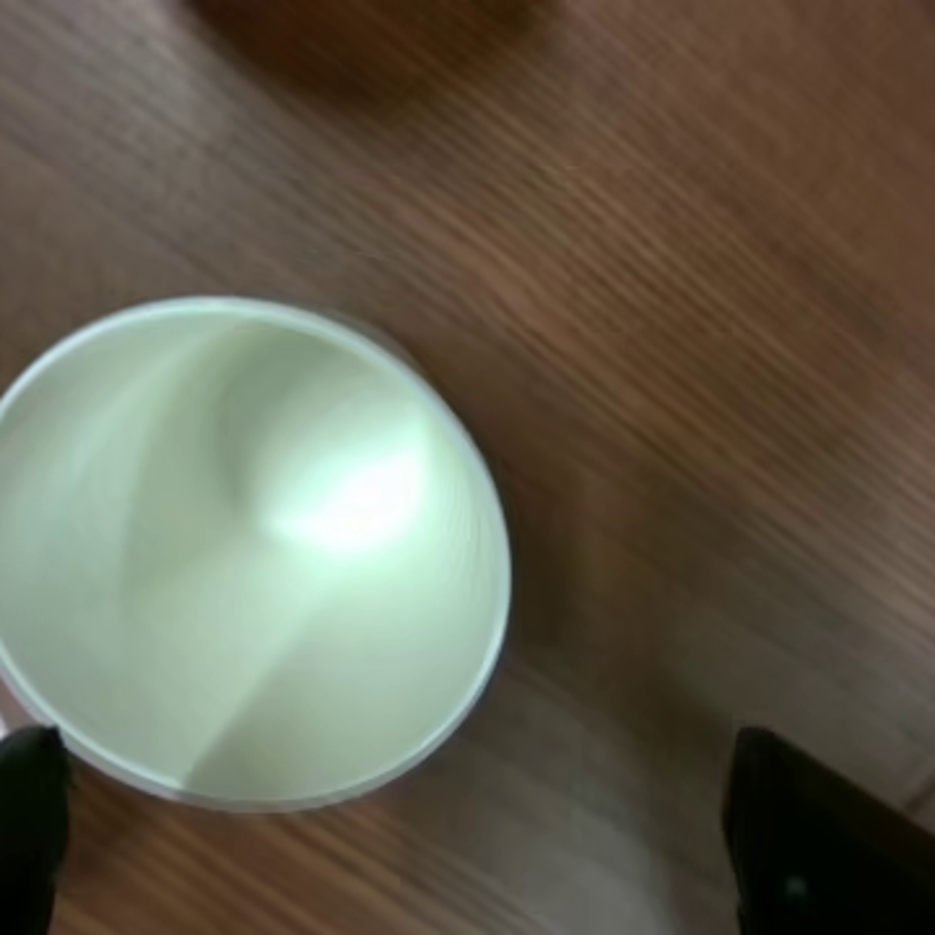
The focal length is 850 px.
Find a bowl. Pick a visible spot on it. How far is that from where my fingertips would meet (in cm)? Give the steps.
Where the fingertips would meet: at (392, 767), depth ≈ 9.5 cm
Bowl: at (235, 544), depth ≈ 19.7 cm
Forward = object depth − fingertip depth = 19.7 − 9.5 = 10.2 cm
Right of the fingertips ≈ -3.8 cm
Down from the fingertips ≈ -1.6 cm
Total distance = √(forward² + right² + down²) = √(10.2² + (-3.8)² + (-1.6)²) = 11.0 cm
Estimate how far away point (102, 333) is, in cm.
11.0
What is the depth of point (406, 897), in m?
0.235
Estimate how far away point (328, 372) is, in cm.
19.1
